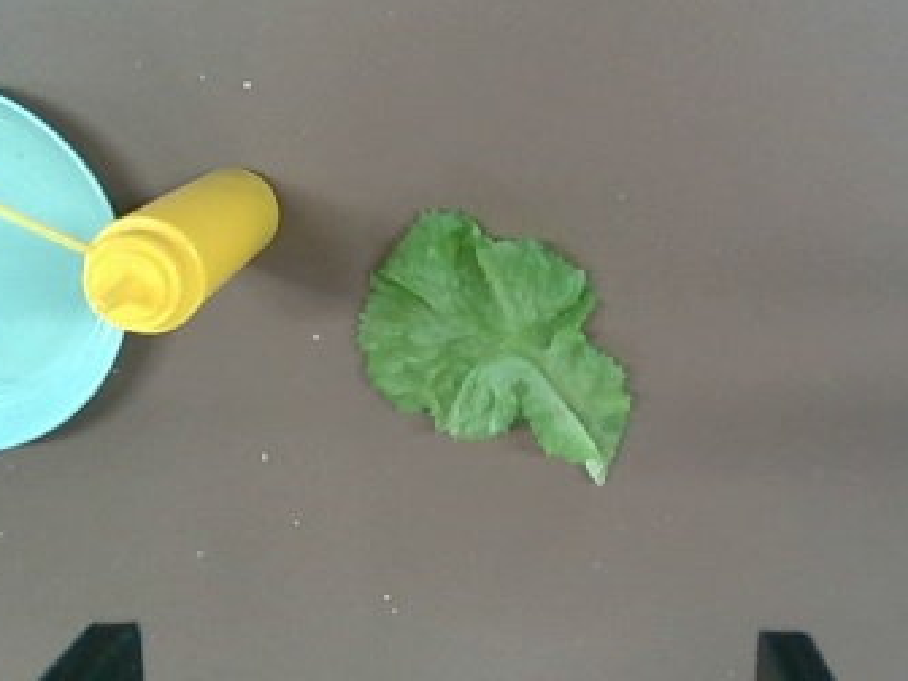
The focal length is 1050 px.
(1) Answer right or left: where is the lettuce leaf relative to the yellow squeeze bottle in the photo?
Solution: Right.
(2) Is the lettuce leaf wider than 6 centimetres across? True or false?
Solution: True.
